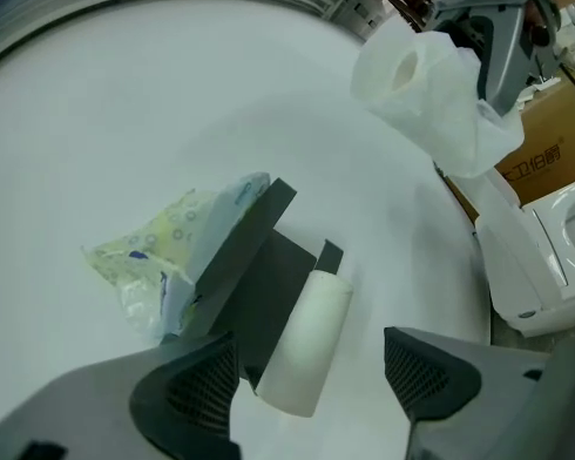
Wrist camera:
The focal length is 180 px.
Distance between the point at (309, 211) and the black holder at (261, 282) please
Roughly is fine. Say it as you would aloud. Five inches.
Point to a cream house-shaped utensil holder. Not found.
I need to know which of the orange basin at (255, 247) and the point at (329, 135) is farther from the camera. Orange basin not found.
